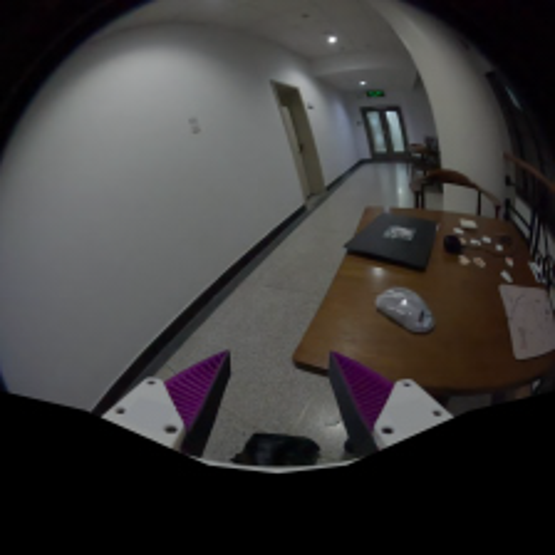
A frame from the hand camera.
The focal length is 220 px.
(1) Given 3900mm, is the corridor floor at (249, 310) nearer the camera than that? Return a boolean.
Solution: true
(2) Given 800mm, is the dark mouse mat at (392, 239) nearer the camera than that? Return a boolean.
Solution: true
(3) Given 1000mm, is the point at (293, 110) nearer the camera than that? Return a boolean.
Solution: false
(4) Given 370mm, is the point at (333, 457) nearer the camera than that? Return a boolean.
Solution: false
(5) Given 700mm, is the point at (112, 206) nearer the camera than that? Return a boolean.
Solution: false
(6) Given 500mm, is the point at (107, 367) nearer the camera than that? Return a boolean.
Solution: false
